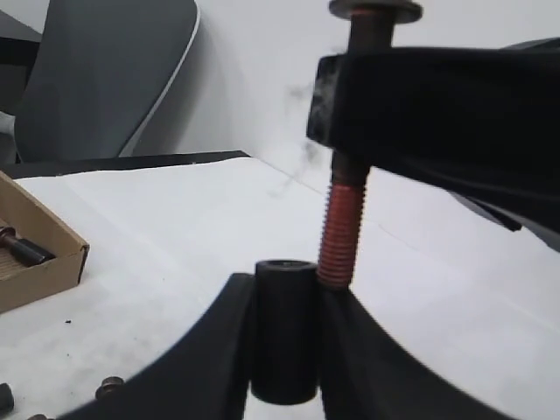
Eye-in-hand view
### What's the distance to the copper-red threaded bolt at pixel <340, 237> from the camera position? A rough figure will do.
about 10 cm

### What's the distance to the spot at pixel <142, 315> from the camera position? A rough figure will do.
about 37 cm

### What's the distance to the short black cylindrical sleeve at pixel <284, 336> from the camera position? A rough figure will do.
about 10 cm

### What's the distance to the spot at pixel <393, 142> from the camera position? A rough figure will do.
about 8 cm

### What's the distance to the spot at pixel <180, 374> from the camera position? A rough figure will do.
about 7 cm

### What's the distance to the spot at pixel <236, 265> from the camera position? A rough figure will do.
about 48 cm

